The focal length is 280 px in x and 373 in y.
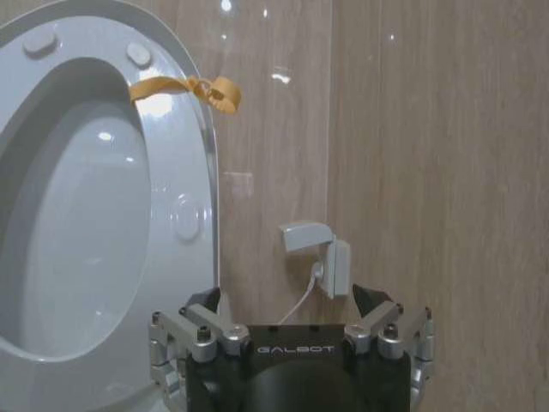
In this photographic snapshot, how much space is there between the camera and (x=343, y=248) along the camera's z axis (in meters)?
0.626

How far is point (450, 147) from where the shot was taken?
14.79 inches

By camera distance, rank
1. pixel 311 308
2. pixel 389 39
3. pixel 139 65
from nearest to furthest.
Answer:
pixel 139 65 → pixel 389 39 → pixel 311 308

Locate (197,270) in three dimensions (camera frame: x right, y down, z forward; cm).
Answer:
(-9.7, 5.6, 33.6)

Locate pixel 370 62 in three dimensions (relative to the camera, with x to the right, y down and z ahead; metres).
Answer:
(0.197, -0.235, 0.594)

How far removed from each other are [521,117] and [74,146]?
56.2 centimetres

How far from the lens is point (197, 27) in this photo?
691 millimetres

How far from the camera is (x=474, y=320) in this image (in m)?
0.335

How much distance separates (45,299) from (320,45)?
69.3 centimetres

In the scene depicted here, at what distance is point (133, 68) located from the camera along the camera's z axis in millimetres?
394

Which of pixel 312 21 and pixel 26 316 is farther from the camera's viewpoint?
pixel 312 21

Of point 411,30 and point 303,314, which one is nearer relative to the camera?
point 411,30

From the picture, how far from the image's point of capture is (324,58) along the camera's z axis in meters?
0.727

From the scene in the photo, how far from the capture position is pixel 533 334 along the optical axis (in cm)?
27.1

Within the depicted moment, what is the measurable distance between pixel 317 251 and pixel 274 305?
0.470ft

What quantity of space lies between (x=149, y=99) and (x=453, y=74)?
16.40 inches

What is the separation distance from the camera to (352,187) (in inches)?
26.30

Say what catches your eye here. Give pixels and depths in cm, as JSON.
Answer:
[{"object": "lid", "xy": [87, 215], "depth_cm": 39.2}]
